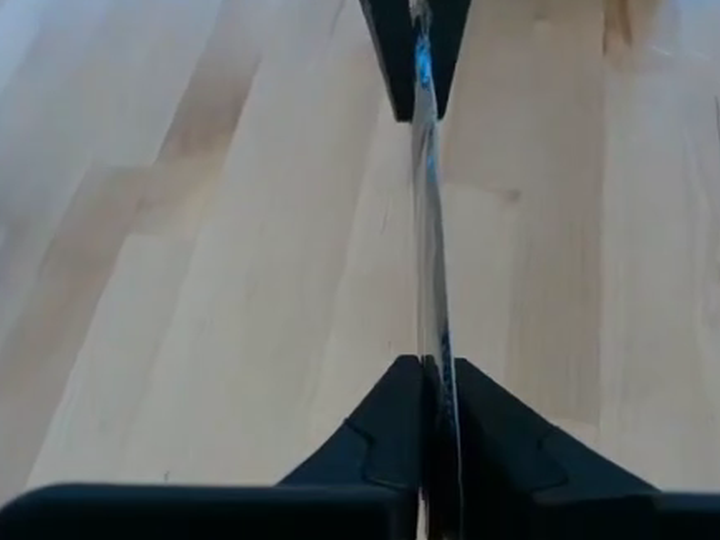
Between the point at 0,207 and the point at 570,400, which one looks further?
the point at 0,207

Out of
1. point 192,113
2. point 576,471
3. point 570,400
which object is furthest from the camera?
point 192,113

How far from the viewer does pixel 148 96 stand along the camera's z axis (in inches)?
15.16

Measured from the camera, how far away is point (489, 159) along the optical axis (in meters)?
0.327

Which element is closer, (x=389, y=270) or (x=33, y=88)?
(x=389, y=270)

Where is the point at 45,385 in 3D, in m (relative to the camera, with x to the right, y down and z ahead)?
(-0.173, 0.063, 0.297)

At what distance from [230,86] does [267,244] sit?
0.132 m

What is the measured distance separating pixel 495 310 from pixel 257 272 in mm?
136

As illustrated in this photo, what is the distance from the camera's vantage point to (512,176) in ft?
1.048

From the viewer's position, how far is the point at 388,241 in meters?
0.310

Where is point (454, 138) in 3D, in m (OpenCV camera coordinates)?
(0.060, -0.082, 0.337)

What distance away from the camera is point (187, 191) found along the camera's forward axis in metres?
0.344

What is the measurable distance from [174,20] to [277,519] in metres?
0.456

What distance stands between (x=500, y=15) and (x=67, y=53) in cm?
32.4

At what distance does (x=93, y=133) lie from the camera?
376mm

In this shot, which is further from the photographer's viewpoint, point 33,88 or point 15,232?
point 33,88

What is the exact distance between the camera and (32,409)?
0.292 m

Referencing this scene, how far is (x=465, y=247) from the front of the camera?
30.2 centimetres

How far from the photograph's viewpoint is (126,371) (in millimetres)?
294

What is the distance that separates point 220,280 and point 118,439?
99mm

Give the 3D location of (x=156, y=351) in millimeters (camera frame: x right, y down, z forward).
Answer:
(-112, 45, 298)

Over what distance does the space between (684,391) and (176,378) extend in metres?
0.260

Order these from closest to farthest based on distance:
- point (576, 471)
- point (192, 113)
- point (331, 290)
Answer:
1. point (576, 471)
2. point (331, 290)
3. point (192, 113)
